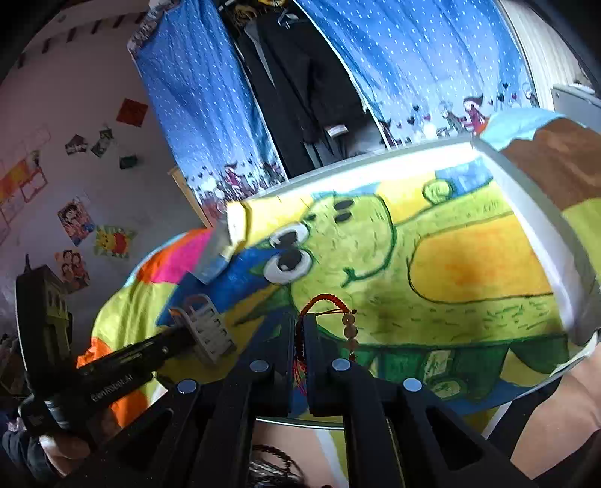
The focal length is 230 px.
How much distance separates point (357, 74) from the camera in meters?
0.542

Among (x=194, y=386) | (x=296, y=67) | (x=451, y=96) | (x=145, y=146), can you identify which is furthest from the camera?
(x=145, y=146)

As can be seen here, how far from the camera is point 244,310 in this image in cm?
22.1

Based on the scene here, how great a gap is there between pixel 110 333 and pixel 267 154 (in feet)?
2.791

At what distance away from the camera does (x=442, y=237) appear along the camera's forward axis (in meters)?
0.163

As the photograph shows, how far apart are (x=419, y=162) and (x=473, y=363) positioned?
213 millimetres

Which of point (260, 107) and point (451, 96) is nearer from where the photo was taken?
point (451, 96)

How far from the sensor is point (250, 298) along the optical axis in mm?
227

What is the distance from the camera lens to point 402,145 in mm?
222

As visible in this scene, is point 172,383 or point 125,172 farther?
point 125,172

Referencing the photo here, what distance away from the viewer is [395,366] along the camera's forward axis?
123 millimetres

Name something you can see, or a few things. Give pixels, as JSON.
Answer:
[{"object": "red braided cord bracelet", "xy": [323, 300]}]

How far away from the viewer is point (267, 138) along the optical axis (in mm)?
834

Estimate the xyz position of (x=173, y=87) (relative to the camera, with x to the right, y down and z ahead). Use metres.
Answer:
(-0.604, -0.851, 0.763)

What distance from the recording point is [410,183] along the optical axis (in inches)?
8.56

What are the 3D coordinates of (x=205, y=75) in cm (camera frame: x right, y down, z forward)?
(-38.5, -78.1, 67.7)

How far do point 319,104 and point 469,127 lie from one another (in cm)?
54.1

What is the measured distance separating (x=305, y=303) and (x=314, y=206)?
0.425ft
